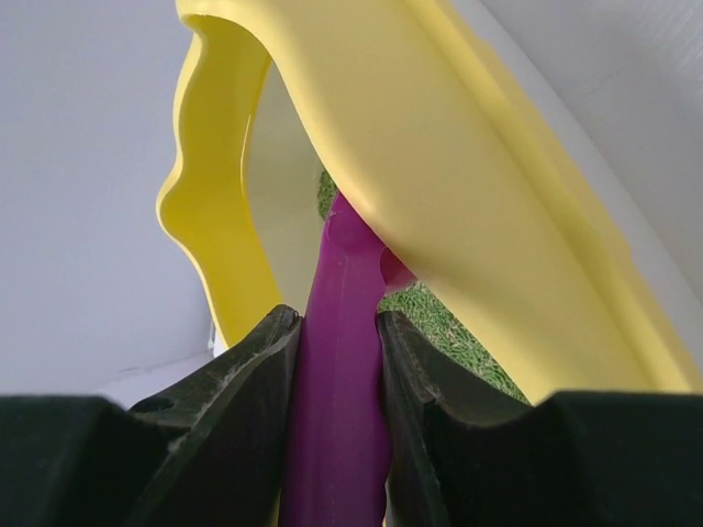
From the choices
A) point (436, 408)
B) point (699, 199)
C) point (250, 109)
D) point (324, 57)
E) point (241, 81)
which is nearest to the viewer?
point (436, 408)

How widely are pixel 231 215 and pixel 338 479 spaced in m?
0.324

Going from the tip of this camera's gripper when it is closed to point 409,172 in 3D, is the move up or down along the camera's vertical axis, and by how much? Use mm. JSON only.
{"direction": "up", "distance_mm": 49}

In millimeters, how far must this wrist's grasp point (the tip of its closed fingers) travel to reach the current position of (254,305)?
244

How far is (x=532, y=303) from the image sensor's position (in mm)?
157

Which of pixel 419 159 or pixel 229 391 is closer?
pixel 229 391

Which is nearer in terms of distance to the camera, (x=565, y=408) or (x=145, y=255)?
(x=565, y=408)

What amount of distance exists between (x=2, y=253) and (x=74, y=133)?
19.8 cm

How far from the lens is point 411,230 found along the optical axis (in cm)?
16.1

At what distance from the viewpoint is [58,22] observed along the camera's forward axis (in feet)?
1.397

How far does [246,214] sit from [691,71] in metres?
0.314

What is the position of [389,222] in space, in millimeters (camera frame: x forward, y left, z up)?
(162, -13, 14)

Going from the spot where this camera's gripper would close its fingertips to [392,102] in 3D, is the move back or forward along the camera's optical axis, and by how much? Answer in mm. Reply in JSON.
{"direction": "forward", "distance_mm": 28}

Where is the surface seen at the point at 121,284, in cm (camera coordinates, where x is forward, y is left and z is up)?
(74.6, 36.6, -3.4)

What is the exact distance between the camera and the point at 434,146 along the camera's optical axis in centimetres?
17.3

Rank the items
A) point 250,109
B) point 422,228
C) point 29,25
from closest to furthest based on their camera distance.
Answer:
point 422,228
point 250,109
point 29,25

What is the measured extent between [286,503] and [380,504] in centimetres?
1.9

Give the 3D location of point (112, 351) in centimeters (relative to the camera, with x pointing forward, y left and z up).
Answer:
(87.1, 44.4, -16.4)

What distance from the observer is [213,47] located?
24.7 centimetres

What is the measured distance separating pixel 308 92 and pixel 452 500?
0.153m

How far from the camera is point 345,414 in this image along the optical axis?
106 mm

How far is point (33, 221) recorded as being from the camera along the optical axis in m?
0.572

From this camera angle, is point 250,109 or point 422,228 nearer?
point 422,228

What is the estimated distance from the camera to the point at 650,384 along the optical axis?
154 mm

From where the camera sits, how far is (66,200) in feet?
1.882

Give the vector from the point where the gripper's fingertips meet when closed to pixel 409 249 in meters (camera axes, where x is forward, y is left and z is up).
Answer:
(0.012, -0.024, 0.022)

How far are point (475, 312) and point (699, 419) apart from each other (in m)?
0.129
